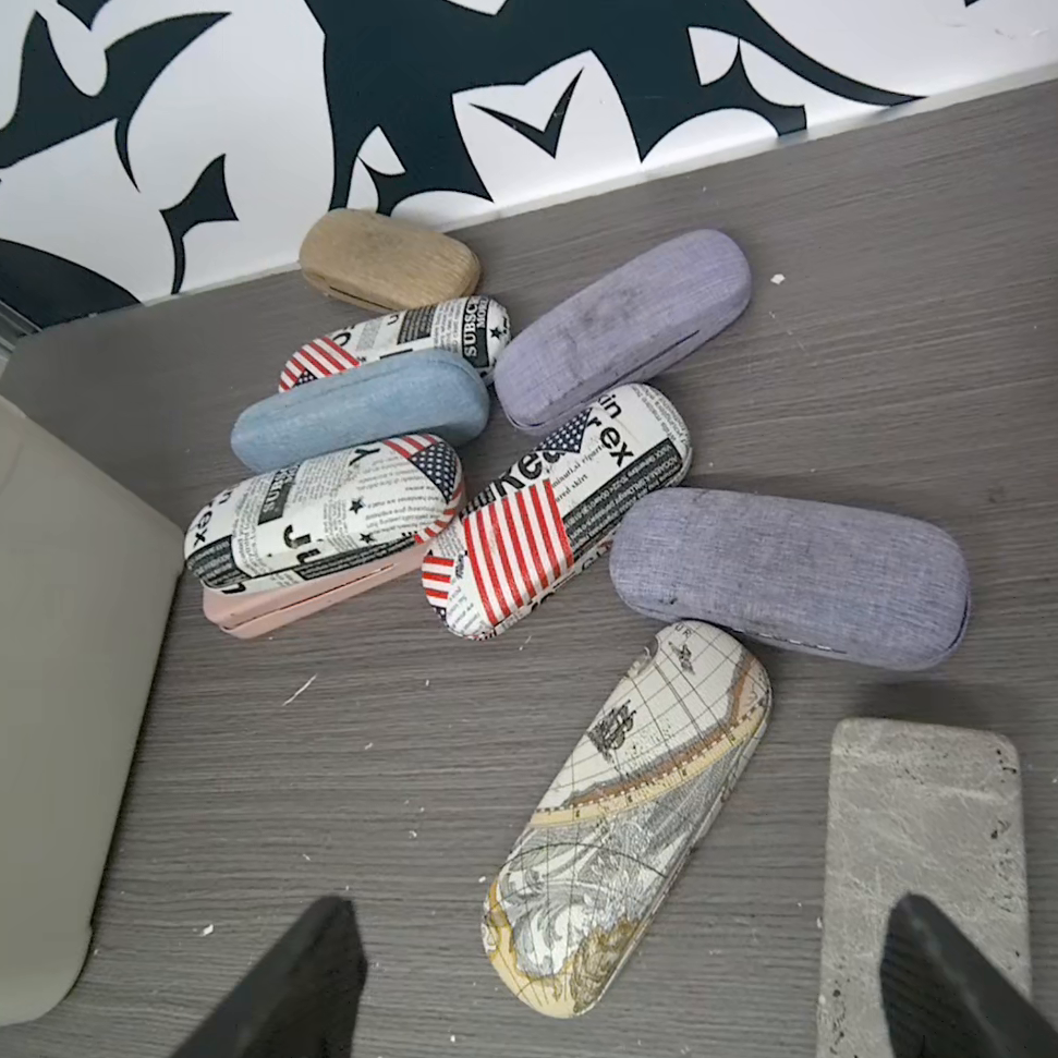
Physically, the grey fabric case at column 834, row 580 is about 6.1 inches in length.
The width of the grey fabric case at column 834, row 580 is 2.4 inches.
